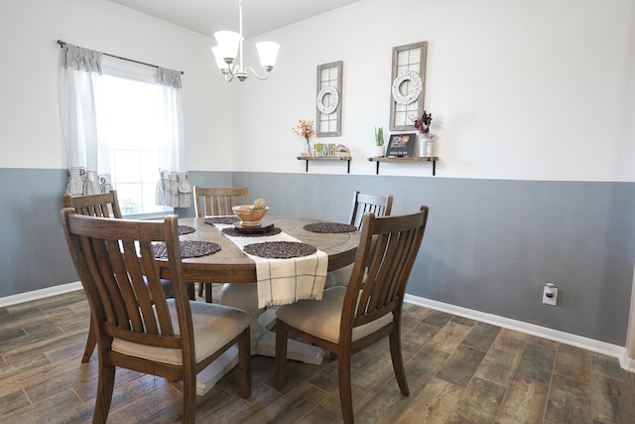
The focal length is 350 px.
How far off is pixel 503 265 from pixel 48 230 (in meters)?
3.73

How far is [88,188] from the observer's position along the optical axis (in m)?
3.17

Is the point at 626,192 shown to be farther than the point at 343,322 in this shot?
Yes

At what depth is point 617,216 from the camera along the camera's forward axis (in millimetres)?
2201

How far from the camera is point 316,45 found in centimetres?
358

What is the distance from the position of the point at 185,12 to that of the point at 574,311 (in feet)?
13.7

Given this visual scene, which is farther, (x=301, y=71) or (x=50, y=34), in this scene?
(x=301, y=71)

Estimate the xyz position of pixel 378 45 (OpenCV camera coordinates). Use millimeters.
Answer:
(542, -1480, 3141)

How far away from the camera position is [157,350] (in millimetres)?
1334

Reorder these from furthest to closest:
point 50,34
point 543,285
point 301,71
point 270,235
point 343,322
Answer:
point 301,71
point 50,34
point 543,285
point 270,235
point 343,322

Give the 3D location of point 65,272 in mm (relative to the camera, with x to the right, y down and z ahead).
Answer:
(-2248, 541, 3162)

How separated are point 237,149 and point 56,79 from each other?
193 centimetres

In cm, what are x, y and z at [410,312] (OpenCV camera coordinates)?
(76, 82, 289)

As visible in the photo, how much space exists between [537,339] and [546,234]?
726 millimetres

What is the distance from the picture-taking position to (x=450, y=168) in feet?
9.25

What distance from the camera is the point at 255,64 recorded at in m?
4.17

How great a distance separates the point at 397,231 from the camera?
55.1 inches

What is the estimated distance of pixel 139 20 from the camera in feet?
11.5

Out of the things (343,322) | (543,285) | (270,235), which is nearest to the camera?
(343,322)

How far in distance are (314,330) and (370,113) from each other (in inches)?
87.6

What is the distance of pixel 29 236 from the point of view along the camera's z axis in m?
2.94

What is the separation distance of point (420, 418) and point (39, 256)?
10.5 ft

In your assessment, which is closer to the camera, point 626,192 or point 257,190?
point 626,192
